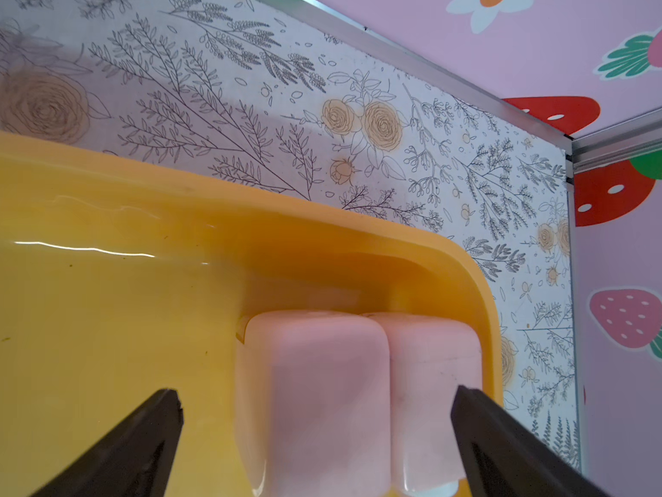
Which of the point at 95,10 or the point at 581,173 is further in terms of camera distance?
the point at 581,173

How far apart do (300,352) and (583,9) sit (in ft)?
1.08

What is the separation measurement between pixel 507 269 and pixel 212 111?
0.944 ft

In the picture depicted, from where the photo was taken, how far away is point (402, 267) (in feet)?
0.59

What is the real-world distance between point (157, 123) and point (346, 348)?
0.16 m

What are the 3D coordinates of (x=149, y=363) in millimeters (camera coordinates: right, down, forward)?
(-96, 57, 148)

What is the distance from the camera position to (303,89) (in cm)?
20.9

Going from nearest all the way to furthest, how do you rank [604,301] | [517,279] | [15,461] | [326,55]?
[15,461], [326,55], [517,279], [604,301]

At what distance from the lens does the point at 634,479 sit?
34.1 cm

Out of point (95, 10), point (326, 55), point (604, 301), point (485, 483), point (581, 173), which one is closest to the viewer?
point (485, 483)

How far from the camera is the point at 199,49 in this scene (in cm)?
17.8

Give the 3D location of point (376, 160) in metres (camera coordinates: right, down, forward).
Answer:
(0.036, -0.065, 0.232)

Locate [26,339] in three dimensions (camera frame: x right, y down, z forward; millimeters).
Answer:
(-142, 40, 127)

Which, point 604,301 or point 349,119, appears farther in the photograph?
point 604,301

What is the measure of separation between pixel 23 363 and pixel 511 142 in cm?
40.8

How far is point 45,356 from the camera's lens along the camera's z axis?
13.0cm

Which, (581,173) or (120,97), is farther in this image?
(581,173)

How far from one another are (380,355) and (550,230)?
0.30m

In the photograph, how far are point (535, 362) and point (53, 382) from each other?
1.217ft

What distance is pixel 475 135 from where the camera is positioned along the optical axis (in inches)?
11.35

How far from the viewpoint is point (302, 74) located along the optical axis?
209 millimetres

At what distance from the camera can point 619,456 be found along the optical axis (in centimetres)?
35.2

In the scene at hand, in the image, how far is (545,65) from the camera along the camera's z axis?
0.29 metres
